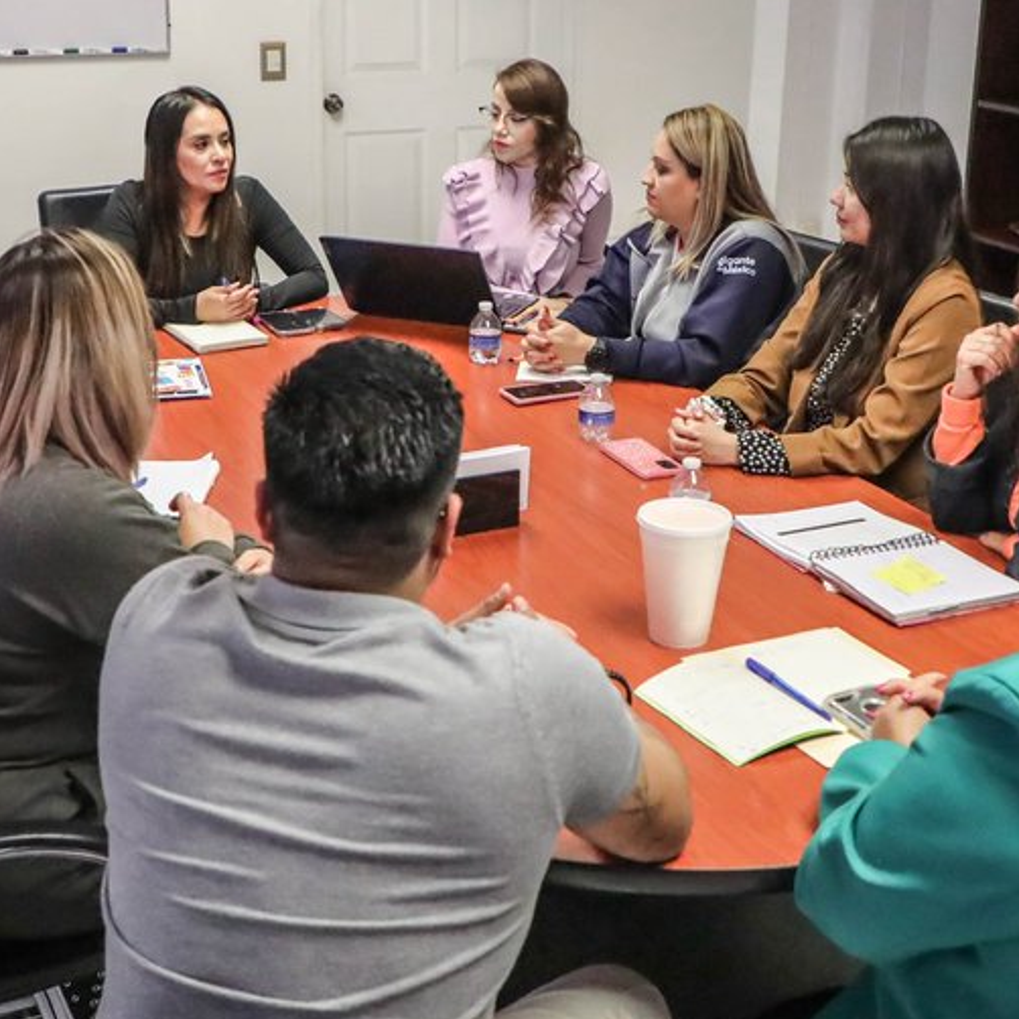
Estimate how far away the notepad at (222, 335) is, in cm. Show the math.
Endpoints: (175, 340), (269, 336)
Physical span ≈ 19.8 cm
Apparent span = √((269 − 175)² + (340 − 336)²) = 94 px
Focal length ≈ 1590 px
Distance from the camera = focal length × physical span / apparent span = 1590 × 19.8 / 94 = 334.9 cm
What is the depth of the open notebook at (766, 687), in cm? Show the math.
Endpoints: (665, 719), (907, 671)
Physical span ≈ 28.8 cm
Apparent span = √((907 − 665)² + (719 − 671)²) = 247 px
Distance from the camera = focal length × physical span / apparent span = 1590 × 28.8 / 247 = 185.4 cm
